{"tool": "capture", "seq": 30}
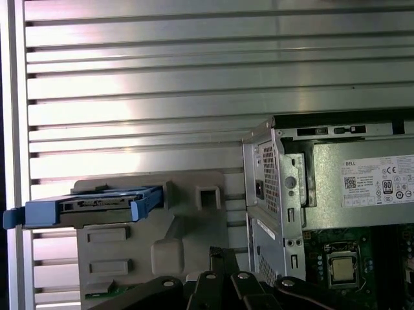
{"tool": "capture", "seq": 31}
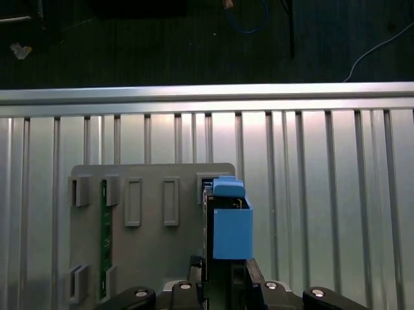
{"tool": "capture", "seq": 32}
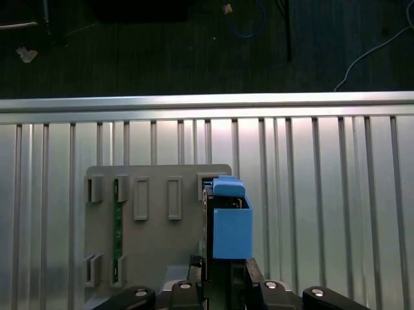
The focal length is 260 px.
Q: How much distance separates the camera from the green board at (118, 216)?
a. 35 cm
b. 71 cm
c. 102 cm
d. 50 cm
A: a. 35 cm
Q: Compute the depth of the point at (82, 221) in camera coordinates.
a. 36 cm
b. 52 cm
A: a. 36 cm
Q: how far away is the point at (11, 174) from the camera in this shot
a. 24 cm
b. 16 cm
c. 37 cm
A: c. 37 cm
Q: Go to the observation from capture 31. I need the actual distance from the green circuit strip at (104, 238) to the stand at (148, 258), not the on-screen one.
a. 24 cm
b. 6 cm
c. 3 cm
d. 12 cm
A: b. 6 cm
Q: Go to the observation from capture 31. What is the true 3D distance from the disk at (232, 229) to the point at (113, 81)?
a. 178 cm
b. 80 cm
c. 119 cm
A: c. 119 cm
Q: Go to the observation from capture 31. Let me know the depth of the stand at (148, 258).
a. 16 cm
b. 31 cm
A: b. 31 cm
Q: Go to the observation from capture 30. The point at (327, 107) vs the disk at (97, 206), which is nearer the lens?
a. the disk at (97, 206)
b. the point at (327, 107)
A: a. the disk at (97, 206)
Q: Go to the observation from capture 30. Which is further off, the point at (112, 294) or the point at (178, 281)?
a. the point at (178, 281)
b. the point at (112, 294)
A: b. the point at (112, 294)
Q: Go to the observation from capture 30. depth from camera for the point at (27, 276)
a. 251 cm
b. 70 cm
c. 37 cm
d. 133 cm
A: c. 37 cm
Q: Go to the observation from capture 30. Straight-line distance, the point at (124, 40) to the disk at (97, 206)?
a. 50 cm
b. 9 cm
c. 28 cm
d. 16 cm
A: c. 28 cm
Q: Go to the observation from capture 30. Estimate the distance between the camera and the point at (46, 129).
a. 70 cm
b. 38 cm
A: b. 38 cm
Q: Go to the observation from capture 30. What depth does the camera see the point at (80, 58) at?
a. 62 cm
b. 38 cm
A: b. 38 cm
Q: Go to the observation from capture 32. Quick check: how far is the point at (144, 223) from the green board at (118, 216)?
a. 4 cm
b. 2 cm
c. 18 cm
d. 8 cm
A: a. 4 cm
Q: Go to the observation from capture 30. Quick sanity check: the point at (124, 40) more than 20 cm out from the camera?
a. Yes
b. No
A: a. Yes
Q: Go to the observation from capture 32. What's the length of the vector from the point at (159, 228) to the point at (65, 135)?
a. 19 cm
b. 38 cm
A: a. 19 cm
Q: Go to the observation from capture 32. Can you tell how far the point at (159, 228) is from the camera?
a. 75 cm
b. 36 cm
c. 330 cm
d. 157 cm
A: b. 36 cm
